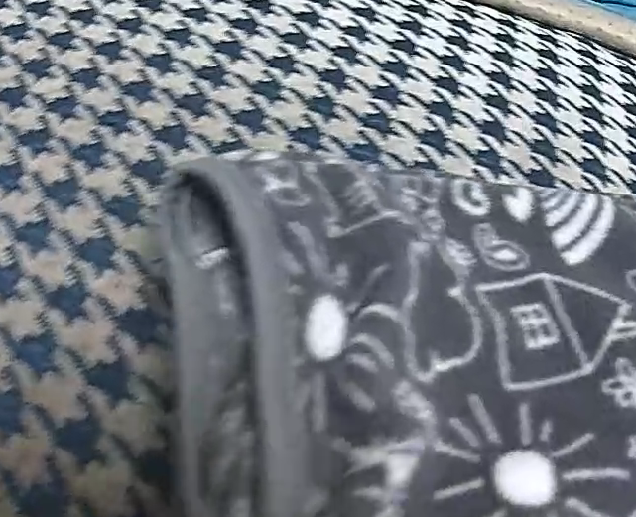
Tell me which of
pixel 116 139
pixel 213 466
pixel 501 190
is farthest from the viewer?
pixel 116 139

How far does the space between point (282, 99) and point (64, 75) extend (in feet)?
0.307

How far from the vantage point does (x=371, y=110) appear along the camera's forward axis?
31.4 cm

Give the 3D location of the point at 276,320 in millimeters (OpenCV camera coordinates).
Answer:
(-10, 14, 170)

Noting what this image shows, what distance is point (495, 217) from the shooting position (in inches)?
9.44

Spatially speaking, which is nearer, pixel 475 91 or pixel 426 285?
pixel 426 285

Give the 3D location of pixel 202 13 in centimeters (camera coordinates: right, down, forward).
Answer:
(-5.4, -12.0, 34.2)

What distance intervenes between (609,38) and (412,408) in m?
0.322

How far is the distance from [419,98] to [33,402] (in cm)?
21.3

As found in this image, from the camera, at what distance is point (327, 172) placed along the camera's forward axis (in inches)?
8.54

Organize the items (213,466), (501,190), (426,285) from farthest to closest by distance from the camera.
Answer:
(501,190) → (426,285) → (213,466)

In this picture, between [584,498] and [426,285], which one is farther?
[426,285]

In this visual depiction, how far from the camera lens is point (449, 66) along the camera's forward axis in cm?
34.7

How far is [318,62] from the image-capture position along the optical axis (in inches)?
13.02

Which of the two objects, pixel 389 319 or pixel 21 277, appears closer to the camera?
pixel 389 319

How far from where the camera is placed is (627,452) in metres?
0.185

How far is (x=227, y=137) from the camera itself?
28.8 cm

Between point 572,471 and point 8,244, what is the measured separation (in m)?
0.191

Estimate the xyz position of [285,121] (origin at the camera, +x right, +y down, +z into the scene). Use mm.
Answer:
(-13, -56, 300)

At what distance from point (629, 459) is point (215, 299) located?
0.391 ft

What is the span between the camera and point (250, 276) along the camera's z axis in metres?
0.177

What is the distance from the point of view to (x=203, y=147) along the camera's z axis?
0.282 meters

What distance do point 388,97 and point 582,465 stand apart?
19.1 centimetres
